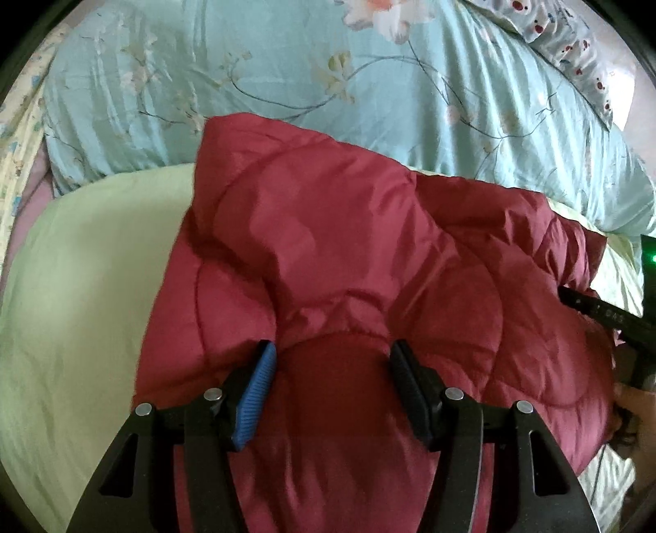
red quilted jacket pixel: (369,263)
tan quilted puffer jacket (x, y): No tan quilted puffer jacket in this image.
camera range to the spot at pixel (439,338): 11.1 cm.
